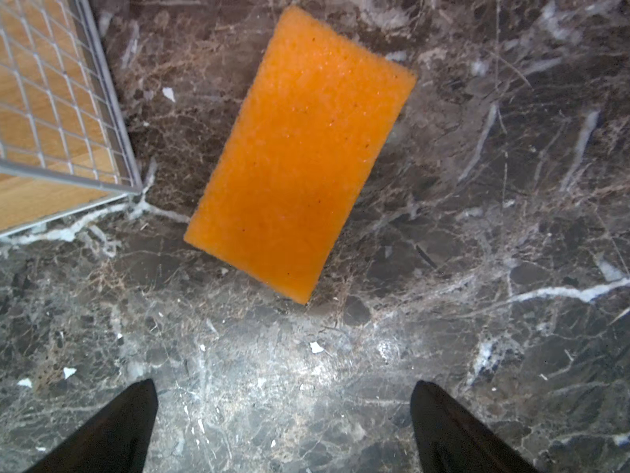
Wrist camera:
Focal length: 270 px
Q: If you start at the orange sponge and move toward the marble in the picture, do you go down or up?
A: down
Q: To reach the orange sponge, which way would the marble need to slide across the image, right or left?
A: left
